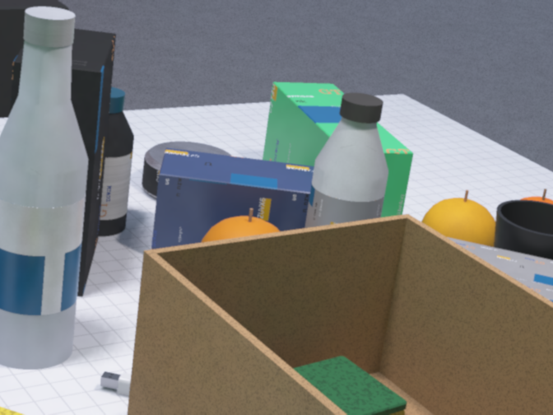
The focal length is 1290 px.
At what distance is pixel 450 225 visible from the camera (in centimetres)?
104.9

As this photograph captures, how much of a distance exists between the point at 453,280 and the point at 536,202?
0.210 m

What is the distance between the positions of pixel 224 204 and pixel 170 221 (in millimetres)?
45

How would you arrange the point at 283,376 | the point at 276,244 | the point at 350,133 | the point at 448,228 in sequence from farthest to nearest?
the point at 448,228, the point at 350,133, the point at 276,244, the point at 283,376

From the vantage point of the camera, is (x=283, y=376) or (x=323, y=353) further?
(x=323, y=353)

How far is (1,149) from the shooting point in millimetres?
799

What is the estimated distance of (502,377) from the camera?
0.792m

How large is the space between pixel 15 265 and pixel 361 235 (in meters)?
0.222

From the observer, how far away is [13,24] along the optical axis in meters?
2.008

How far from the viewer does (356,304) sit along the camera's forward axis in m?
0.857

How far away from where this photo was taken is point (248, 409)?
0.671 m

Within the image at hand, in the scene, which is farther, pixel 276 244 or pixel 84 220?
pixel 84 220

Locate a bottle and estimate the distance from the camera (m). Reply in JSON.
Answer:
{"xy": [36, 207], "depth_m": 0.799}

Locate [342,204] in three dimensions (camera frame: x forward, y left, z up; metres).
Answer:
(0.922, -0.048, 0.002)

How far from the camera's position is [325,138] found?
3.523 ft

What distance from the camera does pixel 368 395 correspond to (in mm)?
791

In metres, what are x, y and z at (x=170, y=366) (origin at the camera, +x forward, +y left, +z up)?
(0.736, 0.060, -0.091)
